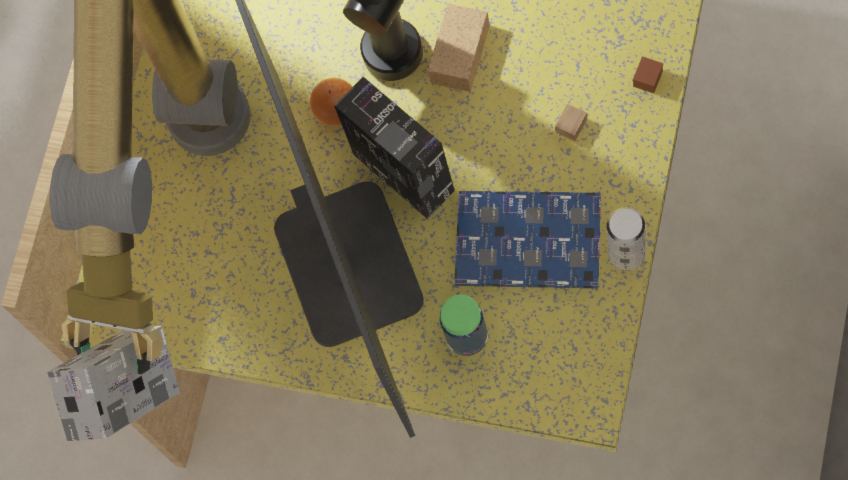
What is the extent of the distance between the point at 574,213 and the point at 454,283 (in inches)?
7.94

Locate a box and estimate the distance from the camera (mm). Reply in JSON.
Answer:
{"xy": [110, 387], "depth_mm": 2484}

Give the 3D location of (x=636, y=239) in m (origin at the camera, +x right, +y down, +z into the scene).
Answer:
(0.292, -0.001, 2.700)

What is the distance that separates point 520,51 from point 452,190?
24.5 centimetres

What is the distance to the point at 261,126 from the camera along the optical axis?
2959 millimetres

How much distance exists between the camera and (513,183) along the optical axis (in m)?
2.885

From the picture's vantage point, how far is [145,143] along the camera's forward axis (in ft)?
9.746

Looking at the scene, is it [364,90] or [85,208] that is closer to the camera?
[85,208]

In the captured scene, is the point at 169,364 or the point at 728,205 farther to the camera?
the point at 728,205

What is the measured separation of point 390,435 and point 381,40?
1020mm

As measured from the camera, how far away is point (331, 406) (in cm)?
367.8

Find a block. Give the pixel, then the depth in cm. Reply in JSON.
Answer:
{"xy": [571, 122], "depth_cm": 288.1}

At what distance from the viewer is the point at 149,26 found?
2.603 m

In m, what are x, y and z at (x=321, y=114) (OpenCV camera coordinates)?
(-0.151, -0.185, 2.898)

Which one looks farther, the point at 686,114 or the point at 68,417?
the point at 686,114

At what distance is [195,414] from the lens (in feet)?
12.044

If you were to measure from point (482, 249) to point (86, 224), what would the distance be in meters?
0.648

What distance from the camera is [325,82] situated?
2.903 m

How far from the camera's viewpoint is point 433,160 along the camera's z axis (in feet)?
8.961
